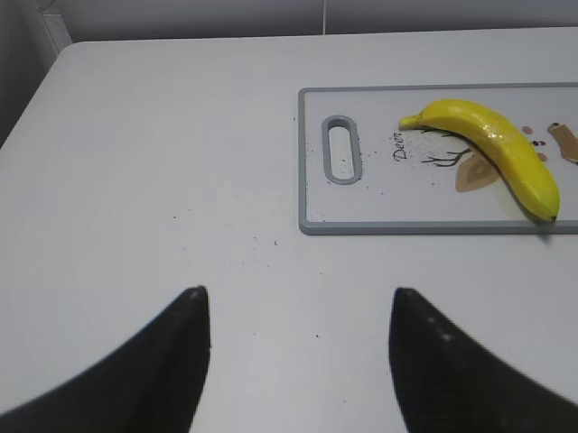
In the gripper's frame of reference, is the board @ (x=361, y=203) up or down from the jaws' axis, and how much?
3.1 inches down.

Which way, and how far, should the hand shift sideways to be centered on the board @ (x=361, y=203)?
2.6 inches to the right.

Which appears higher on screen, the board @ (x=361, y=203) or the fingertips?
The board @ (x=361, y=203).

